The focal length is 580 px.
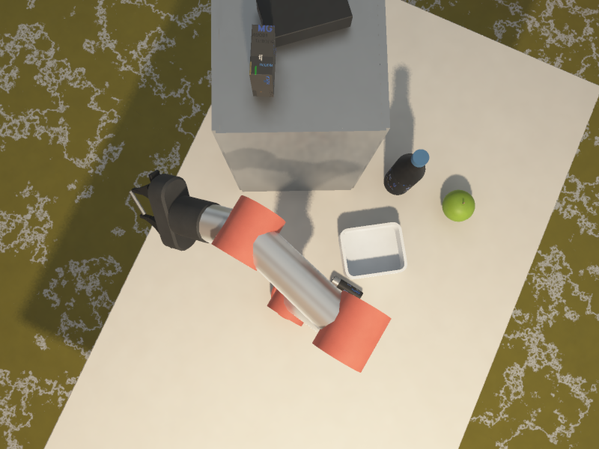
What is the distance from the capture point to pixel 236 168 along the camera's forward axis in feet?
3.375

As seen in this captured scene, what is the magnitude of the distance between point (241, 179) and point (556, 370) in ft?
4.771

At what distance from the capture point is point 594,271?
6.685 ft

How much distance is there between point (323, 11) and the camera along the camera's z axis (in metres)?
0.790

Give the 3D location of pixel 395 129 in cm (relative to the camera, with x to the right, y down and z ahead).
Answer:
(21.4, -21.3, 128.4)

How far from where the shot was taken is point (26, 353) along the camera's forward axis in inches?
77.50

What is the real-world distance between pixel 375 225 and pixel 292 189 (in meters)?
0.195

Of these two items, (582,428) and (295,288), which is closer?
(295,288)

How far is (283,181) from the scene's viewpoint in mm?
1154

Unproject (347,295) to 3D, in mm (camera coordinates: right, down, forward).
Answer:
(63, 93, 754)

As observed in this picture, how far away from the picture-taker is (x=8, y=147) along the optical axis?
6.733 feet

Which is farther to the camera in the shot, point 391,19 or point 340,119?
point 391,19

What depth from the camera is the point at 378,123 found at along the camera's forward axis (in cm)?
80.6

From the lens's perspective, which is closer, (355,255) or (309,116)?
(309,116)

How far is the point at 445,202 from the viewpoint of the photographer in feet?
4.003

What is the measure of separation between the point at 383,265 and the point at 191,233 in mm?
525

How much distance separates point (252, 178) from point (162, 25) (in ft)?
4.124
